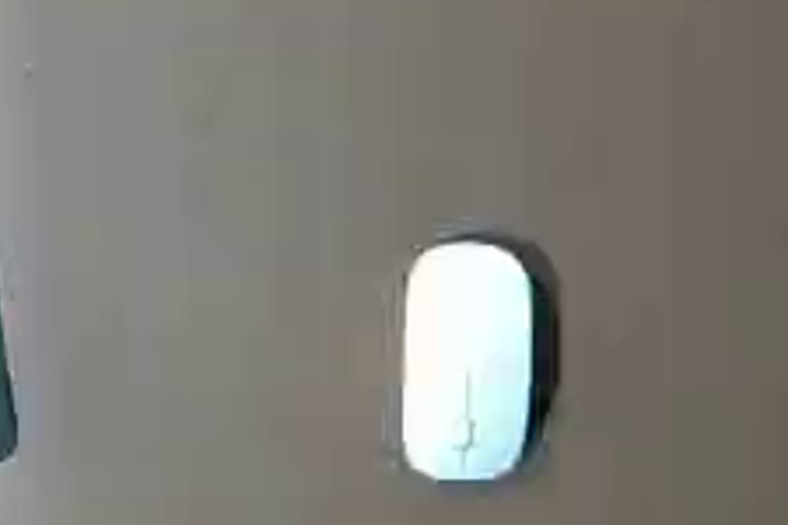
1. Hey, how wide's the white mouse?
58 millimeters.
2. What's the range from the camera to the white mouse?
613 millimeters.
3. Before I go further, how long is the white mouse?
109 millimeters.
